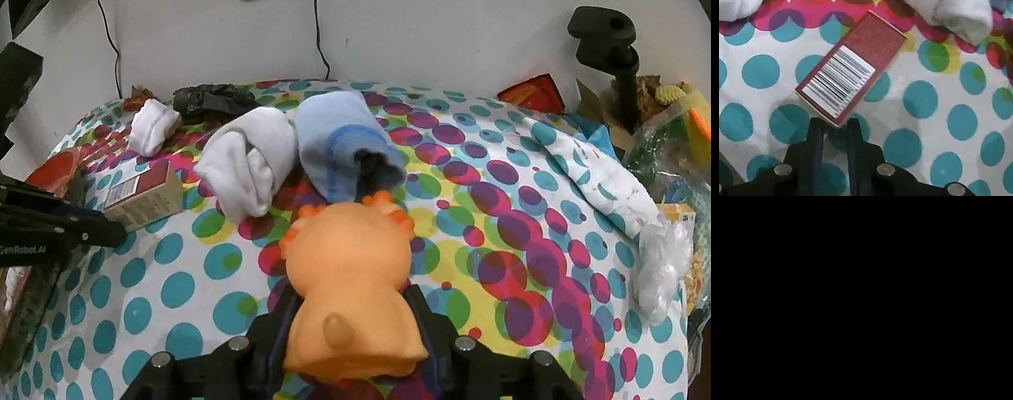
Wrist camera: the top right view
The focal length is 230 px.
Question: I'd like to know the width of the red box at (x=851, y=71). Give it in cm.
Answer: 2.8 cm wide.

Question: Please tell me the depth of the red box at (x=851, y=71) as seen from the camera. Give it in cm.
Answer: Around 11.3 cm.

